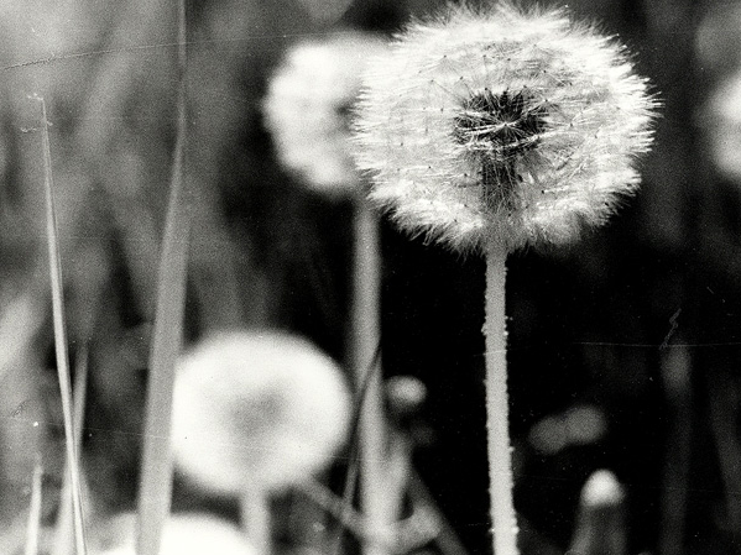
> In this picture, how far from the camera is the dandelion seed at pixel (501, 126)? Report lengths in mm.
About 153 millimetres from the camera.
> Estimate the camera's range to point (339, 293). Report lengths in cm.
Around 15.7 centimetres.
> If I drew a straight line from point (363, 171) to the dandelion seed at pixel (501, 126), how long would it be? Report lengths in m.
They're about 0.024 metres apart.
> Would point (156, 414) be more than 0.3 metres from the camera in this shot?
no
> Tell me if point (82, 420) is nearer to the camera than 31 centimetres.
yes
